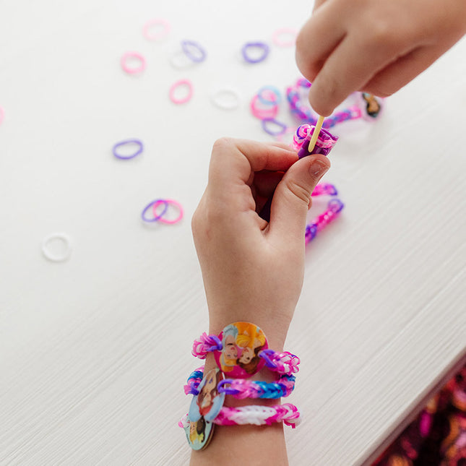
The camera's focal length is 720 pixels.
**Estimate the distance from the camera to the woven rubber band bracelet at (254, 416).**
Maybe 32.4 cm.

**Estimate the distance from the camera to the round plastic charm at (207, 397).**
Maybe 33.3 cm.

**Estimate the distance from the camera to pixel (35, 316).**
Maybe 40.1 cm.

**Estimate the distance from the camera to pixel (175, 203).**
Maybe 43.4 cm.

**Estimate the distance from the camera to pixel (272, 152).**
Maybe 36.0 cm.

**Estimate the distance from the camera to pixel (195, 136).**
Maybe 45.5 cm.

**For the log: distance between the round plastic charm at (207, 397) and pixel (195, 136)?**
Around 18.4 cm.

